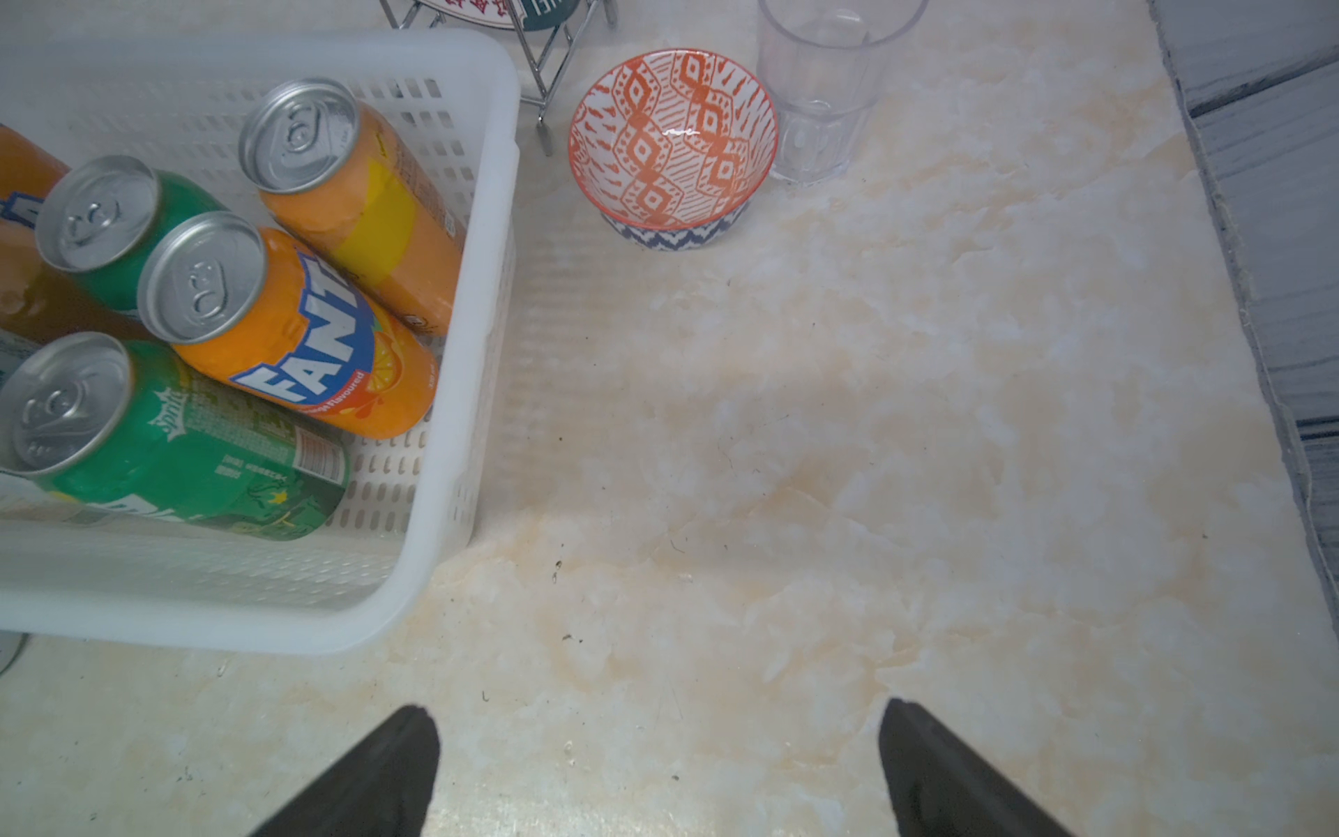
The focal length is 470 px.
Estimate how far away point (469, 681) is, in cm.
24.9
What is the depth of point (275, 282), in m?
0.180
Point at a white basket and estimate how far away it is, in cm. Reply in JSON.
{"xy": [123, 579], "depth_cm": 18.5}
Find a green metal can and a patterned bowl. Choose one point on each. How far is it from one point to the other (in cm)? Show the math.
Green metal can: at (123, 431), depth ≈ 16.8 cm
Patterned bowl: at (671, 141), depth ≈ 30.2 cm
Gap in the image plane ≈ 26.7 cm
Depth gap = 30.2 - 16.8 = 13.4 cm
Distance = √(gap in the image plane² + depth gap²) = √(26.7² + 13.4²) = 29.9 cm
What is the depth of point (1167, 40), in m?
0.309
